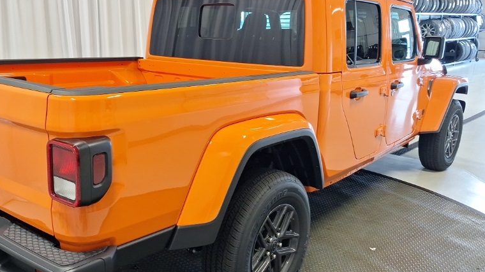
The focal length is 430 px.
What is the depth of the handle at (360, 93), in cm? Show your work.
Opposite edges: (349, 94), (368, 94)
Actual size ~ 13.7 cm
Size in pixels = 368 - 349 = 19 px
Depth = focal length * actual size / size in pixels = 430 * 13.7 / 19 = 310.1 cm
